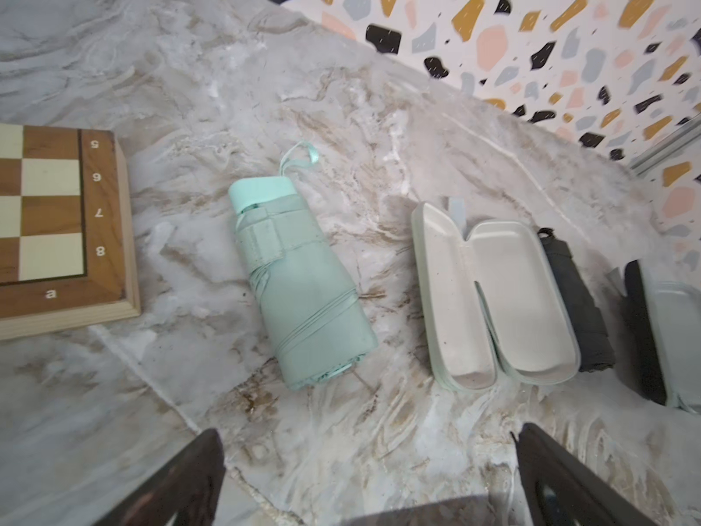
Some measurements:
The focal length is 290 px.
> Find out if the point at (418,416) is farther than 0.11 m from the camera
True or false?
true
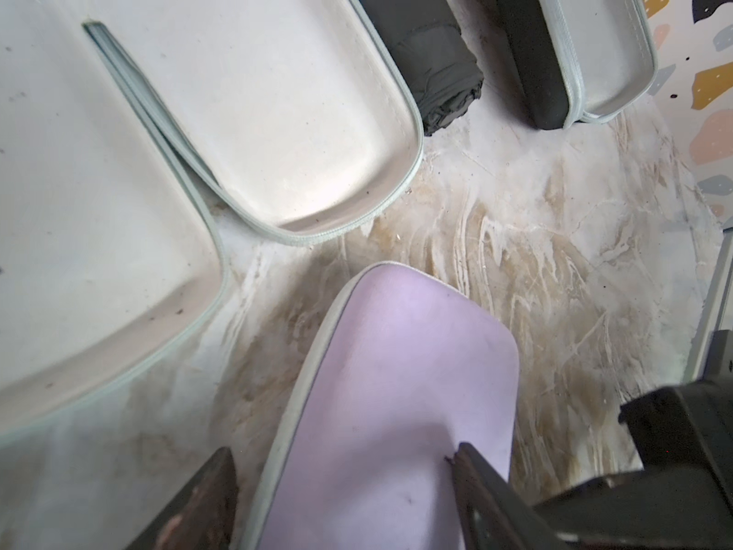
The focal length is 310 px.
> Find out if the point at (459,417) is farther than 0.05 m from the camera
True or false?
true
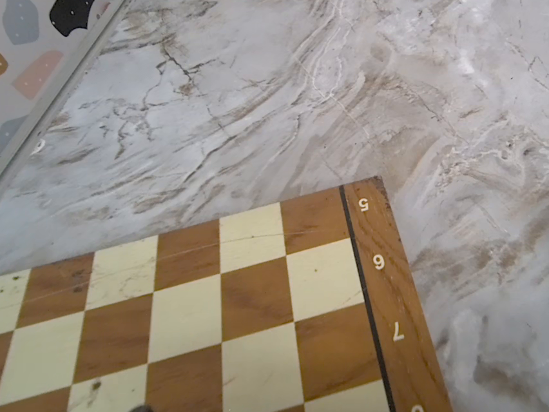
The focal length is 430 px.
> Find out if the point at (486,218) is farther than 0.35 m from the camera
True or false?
false
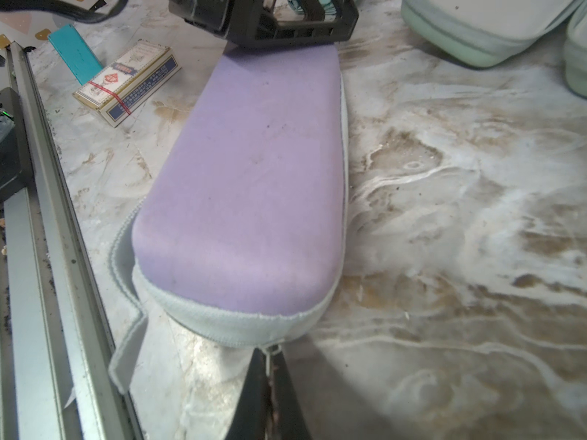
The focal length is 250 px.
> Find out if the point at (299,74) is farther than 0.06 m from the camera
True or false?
true
